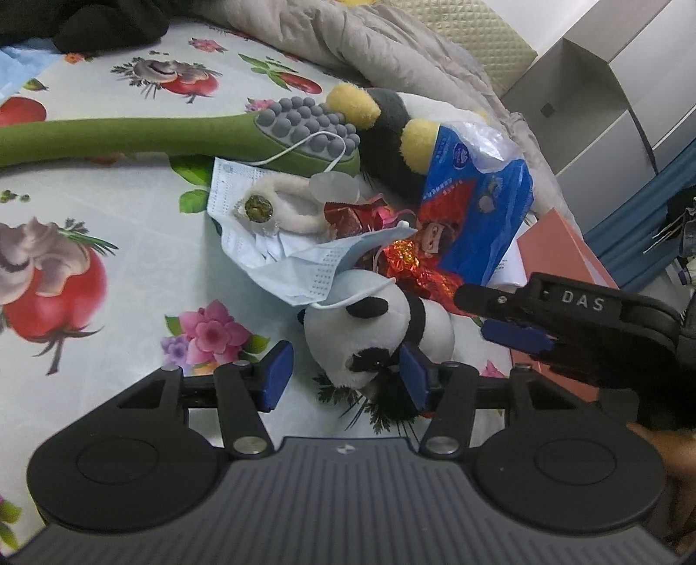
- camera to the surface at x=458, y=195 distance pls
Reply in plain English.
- The z-distance from the camera to the surface at x=458, y=195 is 25.2 cm.
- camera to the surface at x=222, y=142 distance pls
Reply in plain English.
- The z-distance from the camera to the surface at x=222, y=142 is 22.1 cm.
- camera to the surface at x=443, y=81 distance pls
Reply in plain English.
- The z-distance from the camera to the surface at x=443, y=81 is 52.9 cm.
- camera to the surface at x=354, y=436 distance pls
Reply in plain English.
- The z-distance from the camera to the surface at x=354, y=436 is 17.4 cm.
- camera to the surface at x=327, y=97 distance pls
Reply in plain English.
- The z-distance from the camera to the surface at x=327, y=97 is 29.3 cm.
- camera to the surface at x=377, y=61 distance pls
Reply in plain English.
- The z-distance from the camera to the surface at x=377, y=61 is 47.1 cm.
